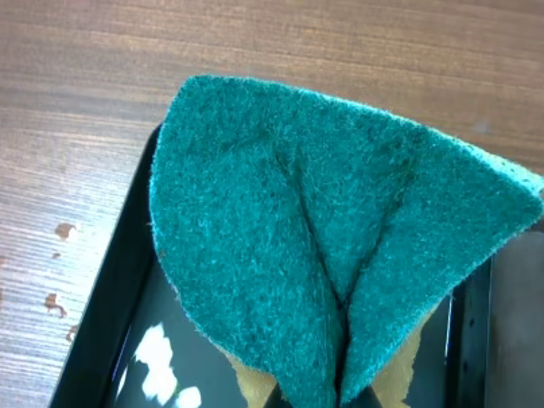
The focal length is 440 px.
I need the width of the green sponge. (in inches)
2.3 inches
